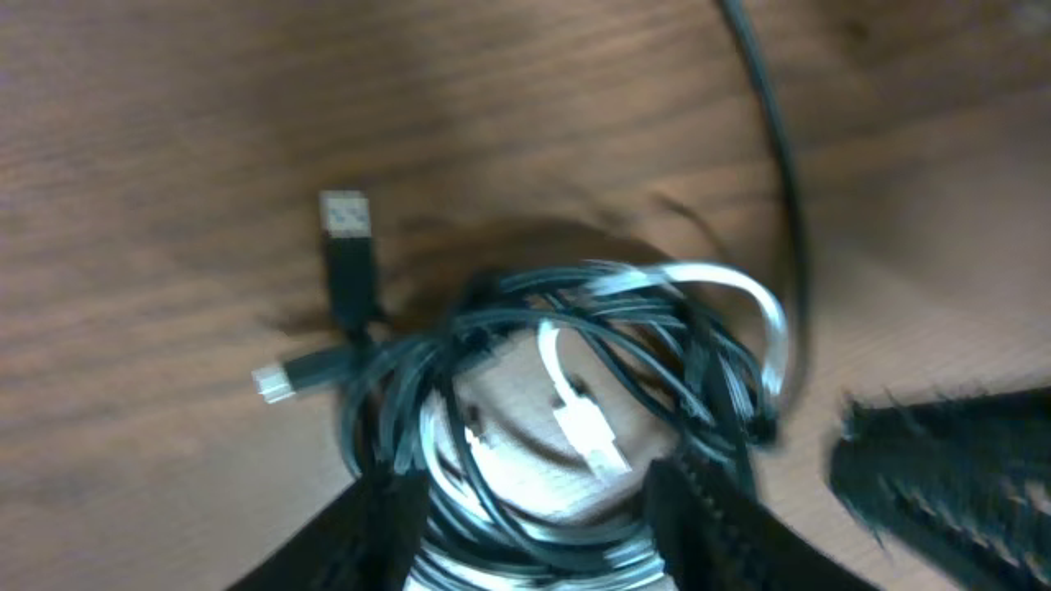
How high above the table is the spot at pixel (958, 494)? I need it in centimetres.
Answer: 8.7
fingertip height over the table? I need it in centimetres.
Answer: 8.6
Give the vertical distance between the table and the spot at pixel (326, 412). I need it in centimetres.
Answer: 0.0
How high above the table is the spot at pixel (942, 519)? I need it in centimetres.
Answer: 8.0
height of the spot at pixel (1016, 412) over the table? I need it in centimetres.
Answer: 8.4
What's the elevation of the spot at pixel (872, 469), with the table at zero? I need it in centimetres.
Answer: 7.2
